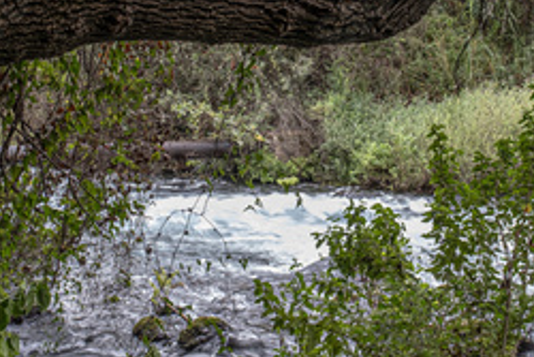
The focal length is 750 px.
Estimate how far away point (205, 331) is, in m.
4.758
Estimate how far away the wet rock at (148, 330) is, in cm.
477.0
